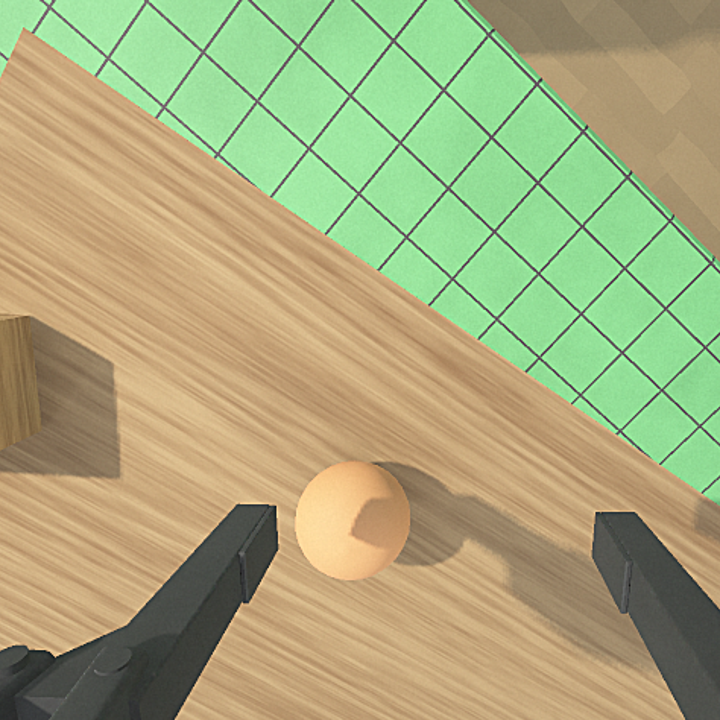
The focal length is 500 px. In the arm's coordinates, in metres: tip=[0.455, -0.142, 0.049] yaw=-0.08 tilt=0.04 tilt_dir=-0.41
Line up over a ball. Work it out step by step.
Ball: pixel (353, 520)
Spot straight below the gripper: (428, 430)
Error right in the image ≈ -0.024 m
Error up in the image ≈ -0.016 m
Image right, in the arm's axes = (cos(yaw), sin(yaw)) = (cos(-0.08), sin(-0.08)) = (0.997, -0.080)
Image up, in the arm's axes = (-sin(yaw), cos(yaw)) = (0.080, 0.997)
Move = error right · image right + error up · image up = -0.024 · (0.997, -0.080) + (-0.016) · (0.080, 0.997) = (-0.025, -0.014) m
Target = tip + move = (0.455, -0.142) + (-0.025, -0.014) = (0.430, -0.156) m
Length of the move = √((-0.025)² + (-0.014)²) = 0.029 m
Lined up before moving (within 0.02 m)? 0.029 ≥ 0.02, so no
